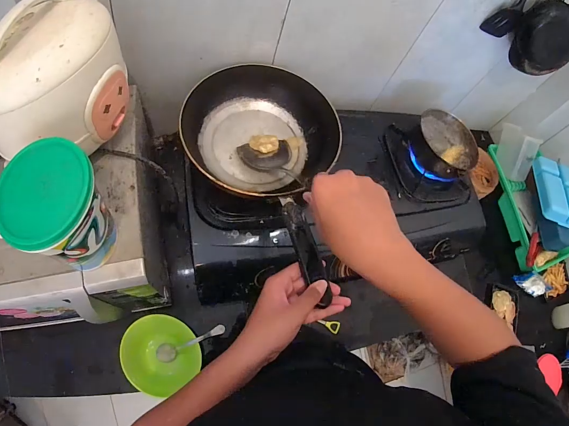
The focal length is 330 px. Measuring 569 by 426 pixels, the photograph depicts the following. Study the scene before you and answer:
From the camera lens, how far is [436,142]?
689 millimetres

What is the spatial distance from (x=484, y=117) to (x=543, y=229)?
0.427 meters

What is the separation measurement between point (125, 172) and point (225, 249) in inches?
9.01

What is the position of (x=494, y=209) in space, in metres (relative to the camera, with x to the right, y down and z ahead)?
(0.681, -0.024, 0.918)

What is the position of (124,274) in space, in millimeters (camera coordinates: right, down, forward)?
(-199, 73, 370)

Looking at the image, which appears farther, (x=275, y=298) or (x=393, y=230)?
(x=275, y=298)

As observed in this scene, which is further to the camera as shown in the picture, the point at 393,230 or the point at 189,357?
the point at 189,357

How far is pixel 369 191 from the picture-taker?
12.99 inches

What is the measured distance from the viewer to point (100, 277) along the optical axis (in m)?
0.364

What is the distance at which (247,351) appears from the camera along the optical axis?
1.157ft

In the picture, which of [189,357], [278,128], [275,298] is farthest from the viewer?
[278,128]

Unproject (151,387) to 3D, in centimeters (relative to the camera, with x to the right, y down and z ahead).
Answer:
(-26.8, 33.9, 54.6)

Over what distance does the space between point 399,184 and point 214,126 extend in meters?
0.411

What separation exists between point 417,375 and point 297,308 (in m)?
1.344

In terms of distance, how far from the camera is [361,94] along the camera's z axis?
31.07 inches

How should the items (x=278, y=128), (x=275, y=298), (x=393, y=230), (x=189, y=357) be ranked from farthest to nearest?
(x=278, y=128), (x=189, y=357), (x=275, y=298), (x=393, y=230)

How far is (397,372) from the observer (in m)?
1.369

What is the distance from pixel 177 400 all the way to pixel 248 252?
0.291 meters

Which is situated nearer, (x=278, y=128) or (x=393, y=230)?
(x=393, y=230)

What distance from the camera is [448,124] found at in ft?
2.293

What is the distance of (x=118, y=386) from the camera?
52.9cm

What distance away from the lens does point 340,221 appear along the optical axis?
31.8 cm

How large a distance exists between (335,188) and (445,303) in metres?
0.166
